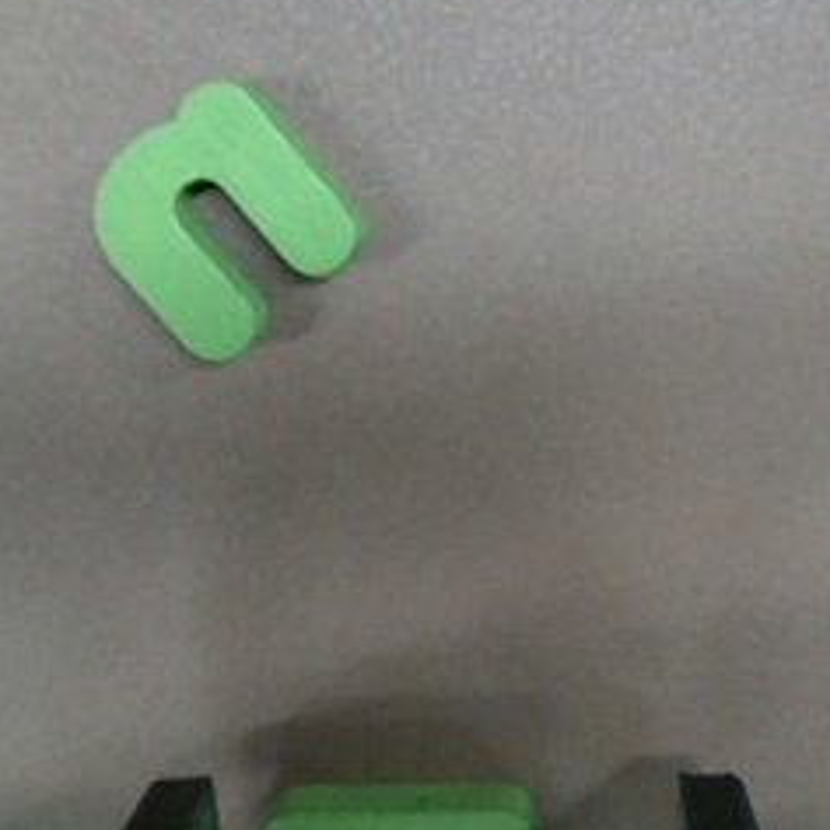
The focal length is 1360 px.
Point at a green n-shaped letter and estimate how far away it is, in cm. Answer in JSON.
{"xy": [229, 145], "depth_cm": 14.2}
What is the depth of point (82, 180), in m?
0.149
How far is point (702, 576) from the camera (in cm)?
15.9
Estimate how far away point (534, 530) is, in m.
0.157
